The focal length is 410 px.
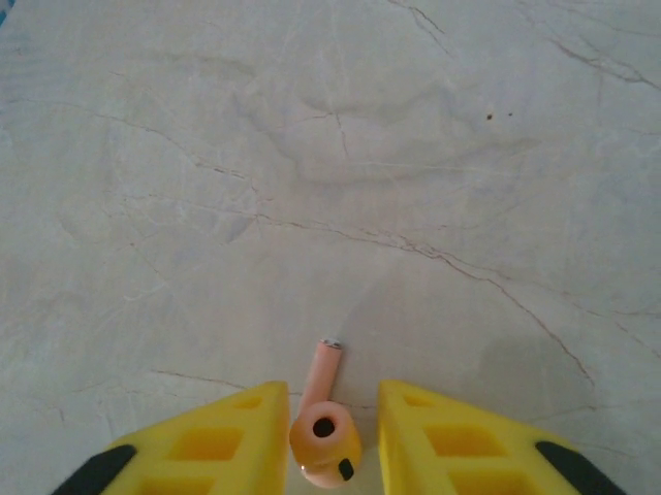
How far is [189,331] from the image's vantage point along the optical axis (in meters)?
0.12

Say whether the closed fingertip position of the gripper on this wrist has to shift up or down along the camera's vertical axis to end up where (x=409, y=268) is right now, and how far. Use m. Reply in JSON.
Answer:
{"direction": "up", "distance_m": 0.030}

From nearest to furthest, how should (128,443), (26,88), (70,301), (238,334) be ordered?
(128,443), (238,334), (70,301), (26,88)

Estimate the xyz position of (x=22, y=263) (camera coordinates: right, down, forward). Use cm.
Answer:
(-12.9, 0.6, 17.1)

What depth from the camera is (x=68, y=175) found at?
0.18 meters

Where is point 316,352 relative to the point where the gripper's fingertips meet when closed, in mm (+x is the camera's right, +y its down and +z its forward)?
(-4, -8, 13)

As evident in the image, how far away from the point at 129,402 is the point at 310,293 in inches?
2.71

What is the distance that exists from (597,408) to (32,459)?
0.17 metres

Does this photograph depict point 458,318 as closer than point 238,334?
Yes

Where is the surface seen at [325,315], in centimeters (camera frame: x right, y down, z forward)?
(0.0, 1.8, 10.8)

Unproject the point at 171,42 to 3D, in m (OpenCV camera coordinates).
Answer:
(-0.067, -0.090, 0.176)

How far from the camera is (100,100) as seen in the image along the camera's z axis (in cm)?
18.5

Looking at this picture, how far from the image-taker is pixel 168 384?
0.12m

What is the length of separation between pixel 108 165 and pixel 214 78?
57mm

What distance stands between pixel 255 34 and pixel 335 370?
0.13 metres

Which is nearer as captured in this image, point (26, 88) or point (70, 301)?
point (70, 301)

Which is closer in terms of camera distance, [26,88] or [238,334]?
[238,334]

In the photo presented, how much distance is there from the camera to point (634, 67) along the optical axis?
9.5 cm

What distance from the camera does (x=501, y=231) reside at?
0.317 ft

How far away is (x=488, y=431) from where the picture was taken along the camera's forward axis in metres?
0.07

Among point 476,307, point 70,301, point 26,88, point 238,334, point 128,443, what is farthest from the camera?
point 26,88

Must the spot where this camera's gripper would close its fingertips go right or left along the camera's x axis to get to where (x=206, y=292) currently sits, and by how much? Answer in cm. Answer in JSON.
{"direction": "left", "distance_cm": 3.9}

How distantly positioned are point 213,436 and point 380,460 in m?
0.04

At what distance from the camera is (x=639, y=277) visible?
8.3 centimetres

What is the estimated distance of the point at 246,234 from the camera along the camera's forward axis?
12.7cm

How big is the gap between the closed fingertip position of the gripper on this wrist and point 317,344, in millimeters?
17

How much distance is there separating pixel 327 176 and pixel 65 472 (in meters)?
0.12
